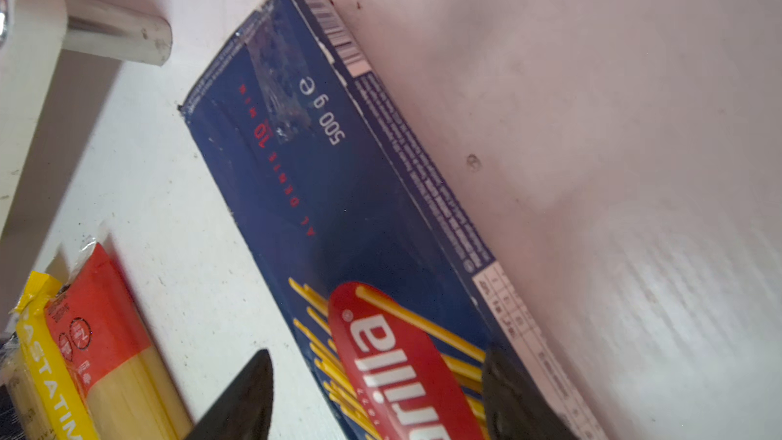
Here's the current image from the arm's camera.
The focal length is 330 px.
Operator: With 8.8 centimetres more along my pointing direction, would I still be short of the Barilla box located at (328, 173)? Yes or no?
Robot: no
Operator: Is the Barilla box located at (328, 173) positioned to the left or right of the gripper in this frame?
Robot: Looks like left.
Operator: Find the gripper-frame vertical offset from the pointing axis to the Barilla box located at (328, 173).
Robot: Shift 4.2 centimetres up.
